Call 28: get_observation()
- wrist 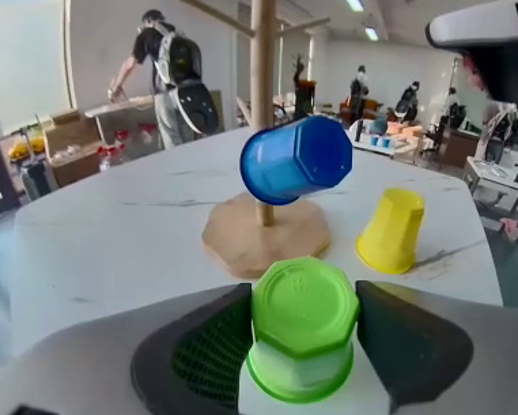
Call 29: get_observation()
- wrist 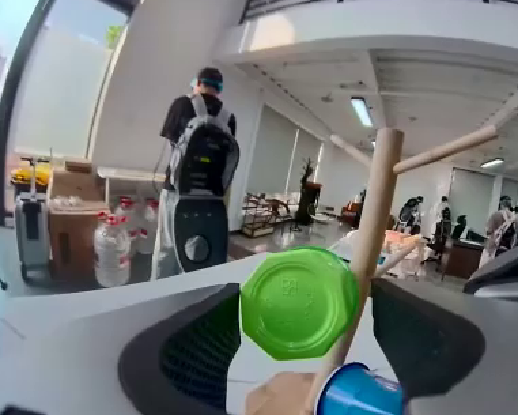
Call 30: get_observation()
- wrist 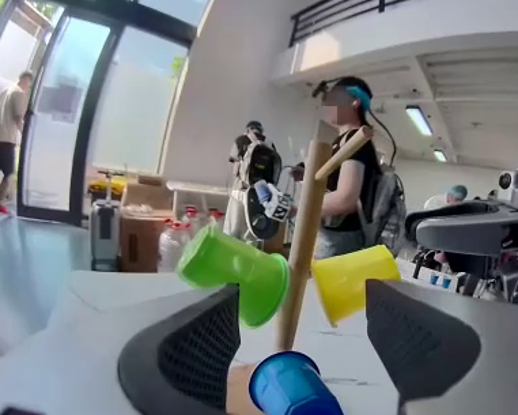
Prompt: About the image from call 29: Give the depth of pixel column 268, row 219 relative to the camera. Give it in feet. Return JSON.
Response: {"result_ft": 14.3}

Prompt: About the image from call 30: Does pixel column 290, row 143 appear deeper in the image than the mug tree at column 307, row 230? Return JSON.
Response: {"result": true}

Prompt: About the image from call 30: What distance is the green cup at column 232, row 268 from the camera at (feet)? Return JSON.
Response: {"result_ft": 0.5}

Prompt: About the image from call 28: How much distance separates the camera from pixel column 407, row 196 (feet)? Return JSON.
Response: {"result_ft": 0.6}

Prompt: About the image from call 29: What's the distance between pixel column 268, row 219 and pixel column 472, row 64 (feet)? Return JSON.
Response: {"result_ft": 13.8}

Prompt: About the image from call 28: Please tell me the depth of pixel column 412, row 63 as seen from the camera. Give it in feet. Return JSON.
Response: {"result_ft": 11.8}

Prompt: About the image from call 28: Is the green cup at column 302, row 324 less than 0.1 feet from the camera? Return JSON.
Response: {"result": false}

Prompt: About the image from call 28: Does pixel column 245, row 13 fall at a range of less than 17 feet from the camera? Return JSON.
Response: {"result": true}

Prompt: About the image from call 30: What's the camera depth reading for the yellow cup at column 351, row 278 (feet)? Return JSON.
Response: {"result_ft": 0.6}

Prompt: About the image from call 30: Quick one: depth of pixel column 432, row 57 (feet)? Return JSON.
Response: {"result_ft": 4.4}

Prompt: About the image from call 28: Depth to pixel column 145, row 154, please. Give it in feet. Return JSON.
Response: {"result_ft": 6.6}

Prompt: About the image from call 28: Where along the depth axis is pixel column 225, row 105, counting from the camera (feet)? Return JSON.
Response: {"result_ft": 10.6}

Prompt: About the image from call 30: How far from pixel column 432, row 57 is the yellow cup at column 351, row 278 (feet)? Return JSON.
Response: {"result_ft": 8.8}

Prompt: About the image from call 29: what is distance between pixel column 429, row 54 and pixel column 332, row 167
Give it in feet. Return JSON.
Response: {"result_ft": 12.7}

